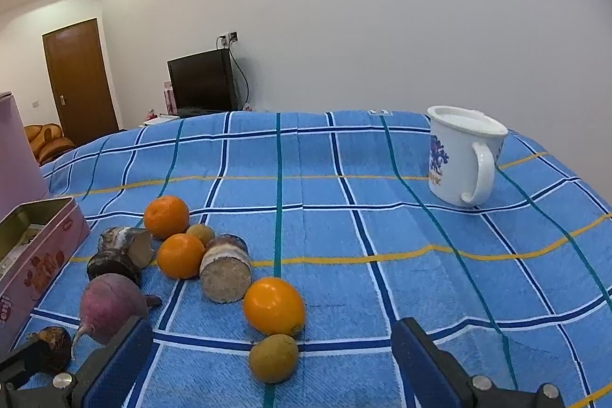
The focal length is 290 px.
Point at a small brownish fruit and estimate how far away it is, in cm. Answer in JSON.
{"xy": [273, 357], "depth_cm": 14.3}
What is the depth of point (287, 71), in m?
1.441
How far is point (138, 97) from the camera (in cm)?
294.2
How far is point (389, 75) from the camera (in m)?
1.071
